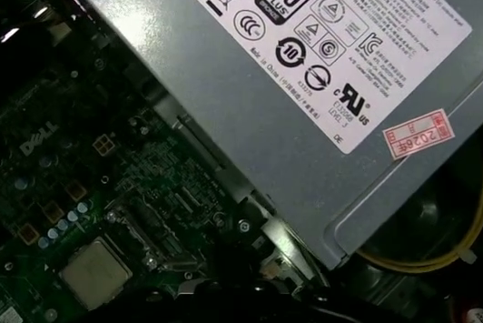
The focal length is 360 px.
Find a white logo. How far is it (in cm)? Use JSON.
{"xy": [37, 137], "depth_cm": 22.0}
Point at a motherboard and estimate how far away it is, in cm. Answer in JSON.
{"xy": [78, 203], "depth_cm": 21.5}
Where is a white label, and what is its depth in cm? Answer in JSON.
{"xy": [342, 24], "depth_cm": 8.2}
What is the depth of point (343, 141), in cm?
8.0
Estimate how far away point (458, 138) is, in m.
0.080
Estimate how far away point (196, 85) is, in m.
0.081
